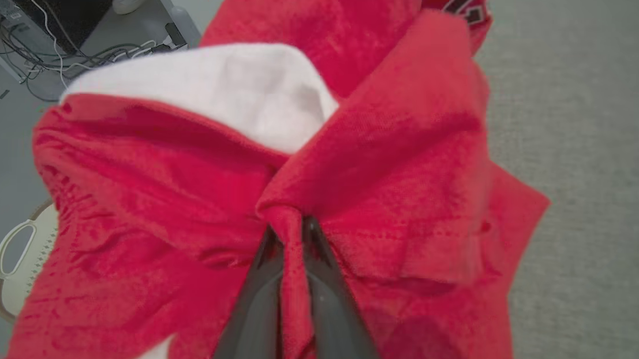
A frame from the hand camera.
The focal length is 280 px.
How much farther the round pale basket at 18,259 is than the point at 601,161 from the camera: 35.5 cm.
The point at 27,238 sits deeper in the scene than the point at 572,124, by 36.4 cm.
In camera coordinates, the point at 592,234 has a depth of 11.2 cm.
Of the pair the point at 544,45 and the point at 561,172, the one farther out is the point at 544,45.
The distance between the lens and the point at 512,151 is 13.9 cm.
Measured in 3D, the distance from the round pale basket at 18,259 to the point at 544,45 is 81.9 cm.
